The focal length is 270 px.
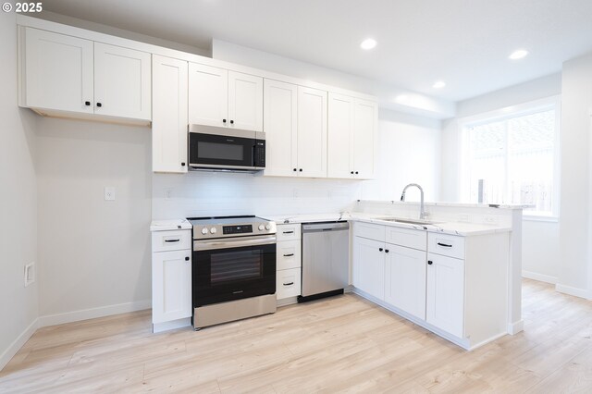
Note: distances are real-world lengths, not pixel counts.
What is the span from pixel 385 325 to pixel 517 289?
120 centimetres

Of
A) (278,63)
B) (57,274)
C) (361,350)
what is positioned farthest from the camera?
(278,63)

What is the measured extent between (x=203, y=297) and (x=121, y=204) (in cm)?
129

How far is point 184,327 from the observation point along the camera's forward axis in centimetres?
250

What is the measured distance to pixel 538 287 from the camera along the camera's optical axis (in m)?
3.63

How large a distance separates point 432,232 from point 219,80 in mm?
2529

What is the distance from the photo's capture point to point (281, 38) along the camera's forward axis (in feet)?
9.69

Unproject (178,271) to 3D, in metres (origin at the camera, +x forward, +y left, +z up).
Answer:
(2.41, 1.05, -0.67)

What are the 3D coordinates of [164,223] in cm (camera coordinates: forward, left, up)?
(256, 125, -25)

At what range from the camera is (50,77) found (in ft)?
7.18

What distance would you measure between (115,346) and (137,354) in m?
0.26

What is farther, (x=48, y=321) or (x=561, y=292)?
(x=561, y=292)

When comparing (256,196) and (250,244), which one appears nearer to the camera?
(250,244)

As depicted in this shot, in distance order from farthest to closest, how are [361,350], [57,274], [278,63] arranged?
[278,63]
[57,274]
[361,350]

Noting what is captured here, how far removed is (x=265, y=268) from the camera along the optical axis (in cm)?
274

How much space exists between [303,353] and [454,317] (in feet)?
4.03

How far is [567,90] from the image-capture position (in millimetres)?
3395

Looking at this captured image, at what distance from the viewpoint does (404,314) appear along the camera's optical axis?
2.71 meters

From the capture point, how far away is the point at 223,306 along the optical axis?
2539 millimetres

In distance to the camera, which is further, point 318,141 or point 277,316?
point 318,141

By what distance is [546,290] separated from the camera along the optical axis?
3.47 metres

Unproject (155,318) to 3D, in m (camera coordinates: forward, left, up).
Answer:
(2.34, 1.22, -1.06)

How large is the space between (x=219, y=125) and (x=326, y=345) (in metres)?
2.30
